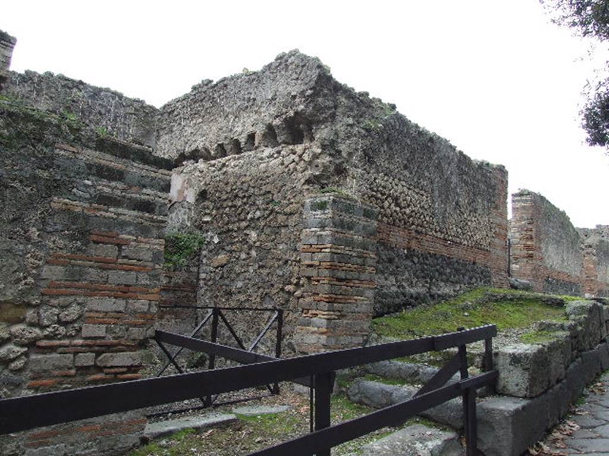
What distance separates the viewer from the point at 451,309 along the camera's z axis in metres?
7.94

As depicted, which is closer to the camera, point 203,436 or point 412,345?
point 412,345

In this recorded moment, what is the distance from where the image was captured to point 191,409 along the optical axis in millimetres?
4828

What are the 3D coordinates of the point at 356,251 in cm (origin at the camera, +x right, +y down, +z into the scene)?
(66, 29, 594)

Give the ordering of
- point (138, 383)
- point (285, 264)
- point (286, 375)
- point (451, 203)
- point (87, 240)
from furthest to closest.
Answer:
point (451, 203) → point (285, 264) → point (87, 240) → point (286, 375) → point (138, 383)

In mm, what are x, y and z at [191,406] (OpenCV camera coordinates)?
(-1255, 1987, 5219)

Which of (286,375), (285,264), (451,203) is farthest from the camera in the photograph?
(451,203)

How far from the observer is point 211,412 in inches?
201

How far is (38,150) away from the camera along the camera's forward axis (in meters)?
3.56

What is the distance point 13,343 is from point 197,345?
1.39 m

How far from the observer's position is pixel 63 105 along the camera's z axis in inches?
346

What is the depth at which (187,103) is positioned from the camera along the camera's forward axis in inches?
355

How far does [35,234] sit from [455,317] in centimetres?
616

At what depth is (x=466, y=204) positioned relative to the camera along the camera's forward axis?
32.3 feet

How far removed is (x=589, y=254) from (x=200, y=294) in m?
17.3

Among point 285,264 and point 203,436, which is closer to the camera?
point 203,436

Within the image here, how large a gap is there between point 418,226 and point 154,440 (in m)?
5.53

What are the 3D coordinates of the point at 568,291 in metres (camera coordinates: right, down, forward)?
(8.66, 2.06, 15.35)

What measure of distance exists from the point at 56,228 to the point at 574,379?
592 centimetres

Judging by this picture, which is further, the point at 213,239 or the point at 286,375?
the point at 213,239

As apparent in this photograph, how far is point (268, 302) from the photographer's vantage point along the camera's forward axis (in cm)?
665

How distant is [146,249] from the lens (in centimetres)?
396

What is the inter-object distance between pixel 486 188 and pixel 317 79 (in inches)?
232
